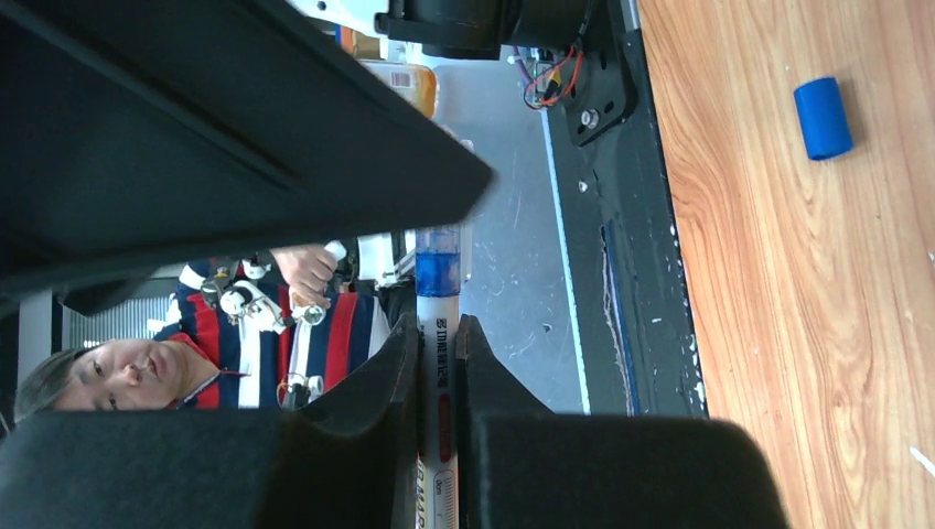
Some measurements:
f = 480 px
range to the blue cap @ (819, 104): 7.6 inches
the blue cap @ (819, 104) tip-to-tip length: 1.3 inches
